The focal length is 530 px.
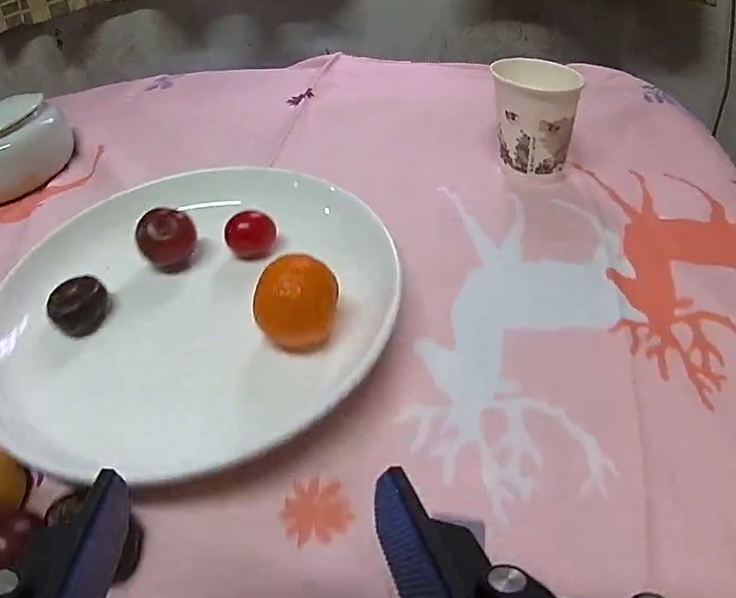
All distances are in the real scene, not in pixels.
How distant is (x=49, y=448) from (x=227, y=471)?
0.304 feet

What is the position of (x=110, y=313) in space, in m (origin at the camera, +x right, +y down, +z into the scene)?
(-0.161, 0.007, 0.301)

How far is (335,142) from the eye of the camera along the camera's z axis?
0.44 meters

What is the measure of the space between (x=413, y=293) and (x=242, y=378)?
11.1cm

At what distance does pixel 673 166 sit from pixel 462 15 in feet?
2.19

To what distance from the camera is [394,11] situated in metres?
0.92

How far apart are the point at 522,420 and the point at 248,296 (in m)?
0.17

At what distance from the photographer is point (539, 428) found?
23.7 centimetres

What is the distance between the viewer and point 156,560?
19.3cm

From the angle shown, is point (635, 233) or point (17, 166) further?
point (17, 166)

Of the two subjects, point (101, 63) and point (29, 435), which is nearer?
point (29, 435)

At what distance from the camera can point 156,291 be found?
0.32m

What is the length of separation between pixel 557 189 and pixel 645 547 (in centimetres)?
26.5

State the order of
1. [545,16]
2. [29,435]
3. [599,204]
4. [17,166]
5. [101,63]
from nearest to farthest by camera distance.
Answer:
[29,435] → [599,204] → [17,166] → [545,16] → [101,63]

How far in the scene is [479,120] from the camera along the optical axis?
0.46 m

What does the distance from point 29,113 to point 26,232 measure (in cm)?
14.1

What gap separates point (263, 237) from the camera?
321 mm

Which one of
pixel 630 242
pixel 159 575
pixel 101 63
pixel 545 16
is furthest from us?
pixel 101 63

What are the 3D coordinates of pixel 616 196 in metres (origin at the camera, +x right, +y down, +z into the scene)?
(0.195, -0.080, 0.368)

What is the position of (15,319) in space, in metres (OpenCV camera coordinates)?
(-0.226, 0.009, 0.283)

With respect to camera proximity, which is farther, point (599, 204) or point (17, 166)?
point (17, 166)

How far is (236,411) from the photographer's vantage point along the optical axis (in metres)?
0.24

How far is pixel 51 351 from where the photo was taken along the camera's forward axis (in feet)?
0.91
